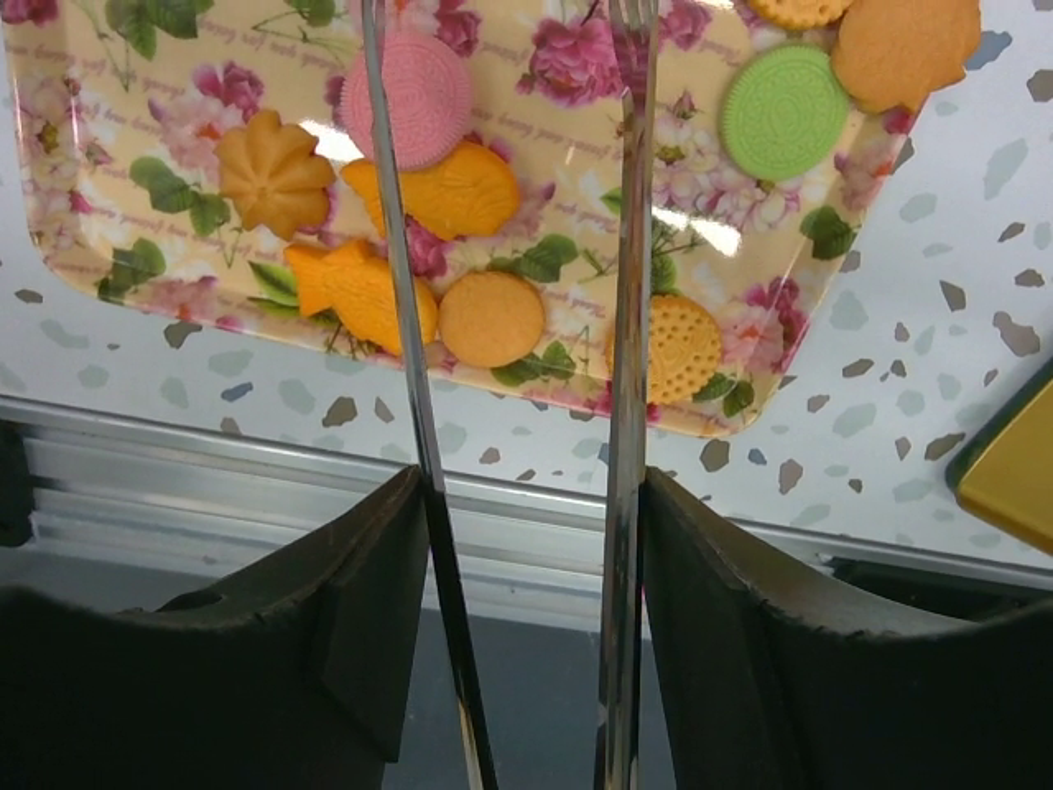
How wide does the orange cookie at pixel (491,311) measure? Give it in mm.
42 millimetres.

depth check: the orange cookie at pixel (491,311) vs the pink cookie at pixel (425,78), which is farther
The orange cookie.

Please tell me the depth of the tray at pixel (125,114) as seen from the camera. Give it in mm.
227 millimetres.

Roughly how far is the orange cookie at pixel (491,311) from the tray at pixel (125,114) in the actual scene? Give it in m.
0.147 metres.

